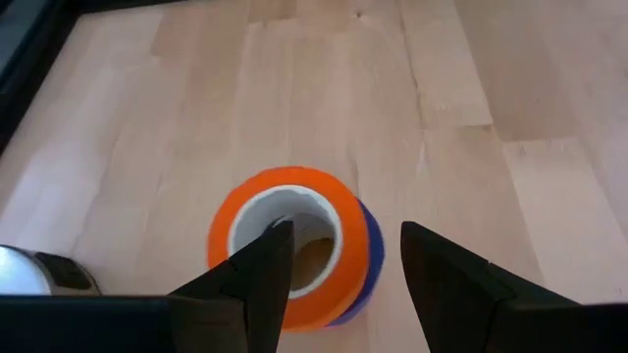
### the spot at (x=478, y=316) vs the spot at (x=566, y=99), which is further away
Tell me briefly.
The spot at (x=566, y=99) is the farther one.

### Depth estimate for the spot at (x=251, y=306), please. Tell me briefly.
I'd say 6 cm.

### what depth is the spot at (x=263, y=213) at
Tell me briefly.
It's 13 cm away.

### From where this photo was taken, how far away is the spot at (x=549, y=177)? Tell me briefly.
19 cm.

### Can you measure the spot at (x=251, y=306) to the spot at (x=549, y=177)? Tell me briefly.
They're about 20 cm apart.

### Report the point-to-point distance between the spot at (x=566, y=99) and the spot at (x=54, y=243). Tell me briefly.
Close to 35 cm.

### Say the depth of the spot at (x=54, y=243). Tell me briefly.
Estimated at 21 cm.

